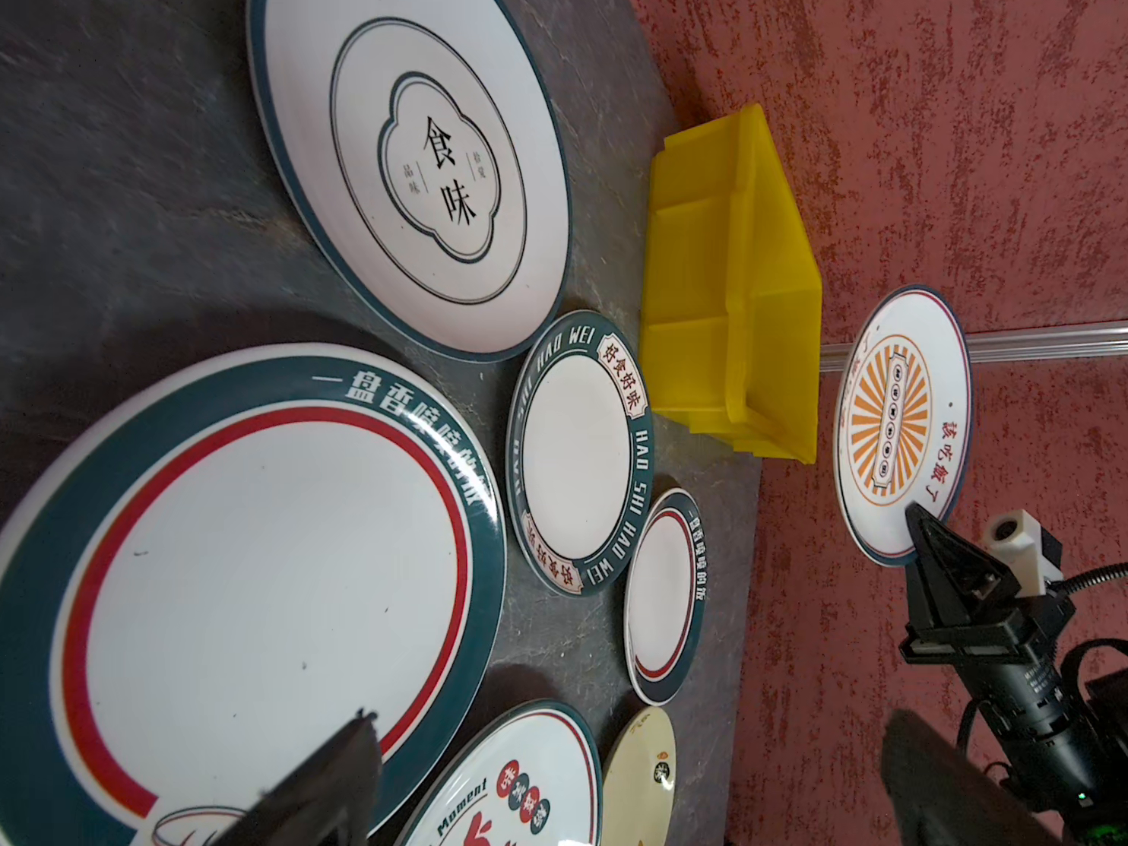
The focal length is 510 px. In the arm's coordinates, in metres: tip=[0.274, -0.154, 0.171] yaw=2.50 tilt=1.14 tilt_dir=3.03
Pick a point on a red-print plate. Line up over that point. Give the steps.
Red-print plate: pixel (491, 818)
Going straight down, the gripper lands at: (195, 622)
Offset right in the image: about 0.139 m
Offset up in the image: about -0.139 m
Image right, in the arm's axes = (cos(yaw), sin(yaw)) = (cos(2.50), sin(2.50)) = (-0.801, 0.598)
Image up, in the arm's axes = (-sin(yaw), cos(yaw)) = (-0.598, -0.801)
Move = offset right * image right + offset up * image up = 0.139 * (-0.801, 0.598) + (-0.139) * (-0.598, -0.801) = (-0.028, 0.194) m
Goal = tip + move = (0.274, -0.154) + (-0.028, 0.194) = (0.246, 0.040) m
Distance to move = sqrt((-0.028)^2 + 0.194^2) = 0.196 m
Lined up to begin with (within 0.02 m)? 0.196 >= 0.02, so no
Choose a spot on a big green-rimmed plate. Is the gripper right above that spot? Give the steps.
Big green-rimmed plate: pixel (223, 613)
Going straight down, the gripper lands at: (195, 622)
Offset right in the image: about 0.008 m
Offset up in the image: about 0.001 m
Image right, in the arm's axes = (cos(yaw), sin(yaw)) = (cos(2.50), sin(2.50)) = (-0.801, 0.598)
Image up, in the arm's axes = (-sin(yaw), cos(yaw)) = (-0.598, -0.801)
Move = offset right * image right + offset up * image up = 0.008 * (-0.801, 0.598) + 0.001 * (-0.598, -0.801) = (-0.007, 0.004) m
Goal = tip + move = (0.274, -0.154) + (-0.007, 0.004) = (0.267, -0.150) m
Distance to move = sqrt((-0.007)^2 + 0.004^2) = 0.008 m
Lined up (within 0.02 m)? 0.008 < 0.02, so yes
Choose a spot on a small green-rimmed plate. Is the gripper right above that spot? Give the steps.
Small green-rimmed plate: pixel (577, 451)
Going straight down, the gripper lands at: (195, 622)
Offset right in the image: about 0.219 m
Offset up in the image: about 0.054 m
Image right, in the arm's axes = (cos(yaw), sin(yaw)) = (cos(2.50), sin(2.50)) = (-0.801, 0.598)
Image up, in the arm's axes = (-sin(yaw), cos(yaw)) = (-0.598, -0.801)
Move = offset right * image right + offset up * image up = 0.219 * (-0.801, 0.598) + 0.054 * (-0.598, -0.801) = (-0.208, 0.088) m
Goal = tip + move = (0.274, -0.154) + (-0.208, 0.088) = (0.066, -0.066) m
Distance to move = sqrt((-0.208)^2 + 0.088^2) = 0.226 m
Lined up (within 0.02 m)? 0.226 >= 0.02, so no
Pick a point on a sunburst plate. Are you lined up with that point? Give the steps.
Sunburst plate: pixel (898, 423)
Going straight down, the gripper lands at: (195, 622)
Offset right in the image: about 0.333 m
Offset up in the image: about 0.073 m
Image right, in the arm's axes = (cos(yaw), sin(yaw)) = (cos(2.50), sin(2.50)) = (-0.801, 0.598)
Image up, in the arm's axes = (-sin(yaw), cos(yaw)) = (-0.598, -0.801)
Move = offset right * image right + offset up * image up = 0.333 * (-0.801, 0.598) + 0.073 * (-0.598, -0.801) = (-0.310, 0.141) m
Goal = tip + move = (0.274, -0.154) + (-0.310, 0.141) = (-0.036, -0.013) m
Distance to move = sqrt((-0.310)^2 + 0.141^2) = 0.341 m
Lined up (within 0.02 m)? 0.341 >= 0.02, so no
